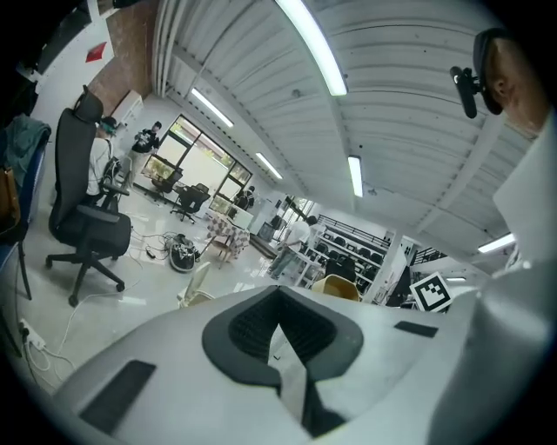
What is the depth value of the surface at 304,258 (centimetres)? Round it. I'd say 291 cm.
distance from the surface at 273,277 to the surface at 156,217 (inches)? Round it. Straight line: 109 in.
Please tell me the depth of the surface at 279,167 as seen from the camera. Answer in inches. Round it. It's about 166 in away.
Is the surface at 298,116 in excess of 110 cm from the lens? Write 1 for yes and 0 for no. 1
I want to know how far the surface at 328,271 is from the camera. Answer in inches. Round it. I'd say 72 in.
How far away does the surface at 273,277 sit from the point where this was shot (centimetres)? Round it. Estimated at 281 cm.
